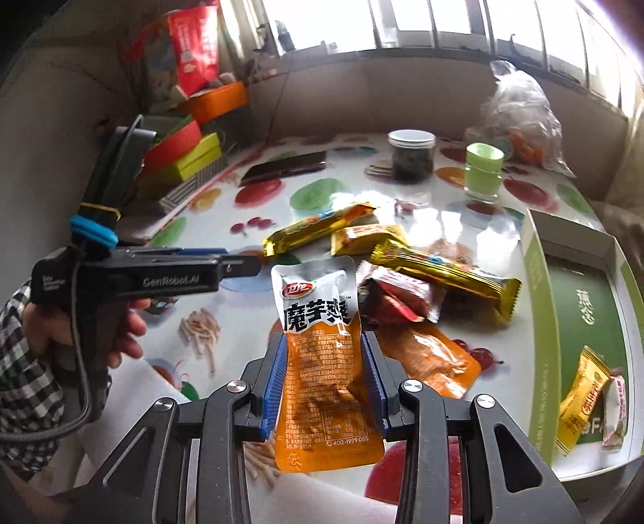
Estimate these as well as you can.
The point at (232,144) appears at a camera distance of 24.1 in.
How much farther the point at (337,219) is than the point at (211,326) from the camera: 1.7 in.
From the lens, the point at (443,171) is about 13.0 in away.
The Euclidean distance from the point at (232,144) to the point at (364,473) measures 29.7 in.
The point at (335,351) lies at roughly 4.7 in from the camera.
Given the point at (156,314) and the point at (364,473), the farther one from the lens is the point at (156,314).
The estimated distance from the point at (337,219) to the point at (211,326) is 6.5 in.
